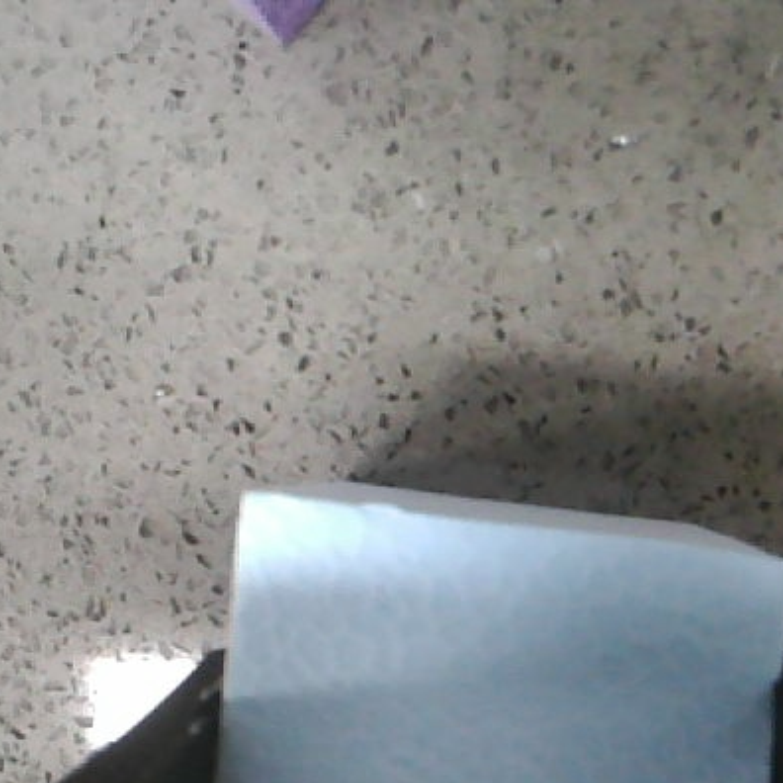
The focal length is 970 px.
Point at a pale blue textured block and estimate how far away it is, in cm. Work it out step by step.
Position in the image: (495, 740)
Opposite edges: (224, 712), (767, 761)
Span in the image = sqrt((767 - 224)^2 + (761 - 712)^2) = 545 px
Physical span ≈ 5.5 cm
Depth = focal length * physical span / span in the image = 970 * 5.5 / 545 = 9.8 cm
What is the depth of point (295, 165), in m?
0.164
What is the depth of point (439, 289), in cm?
16.3
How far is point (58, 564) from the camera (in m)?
0.168
